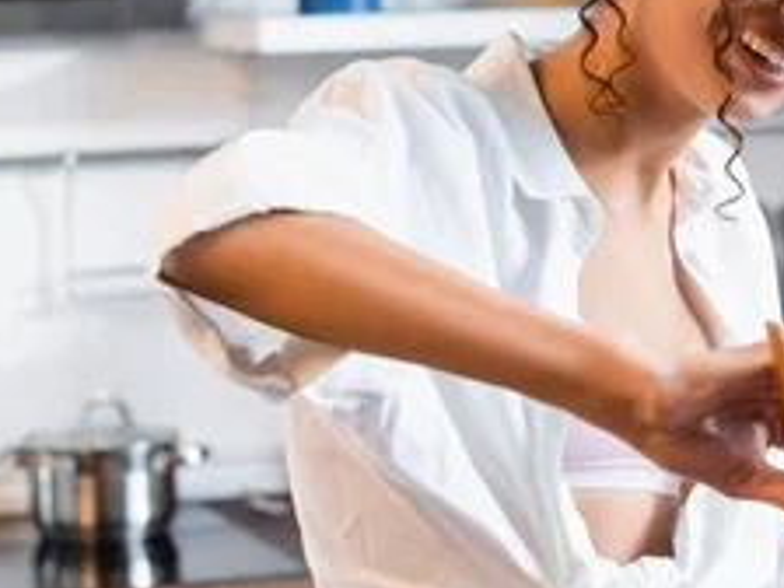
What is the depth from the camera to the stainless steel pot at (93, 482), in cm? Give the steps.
Edges: (3, 453), (208, 453)
Real size parallel to the image plane ≈ 22.6 cm
Size in pixels = 208 − 3 = 205 px
Focal length ≈ 2910 px
Distance = focal length × real size / size in pixels = 2910 × 22.6 / 205 = 320.8 cm
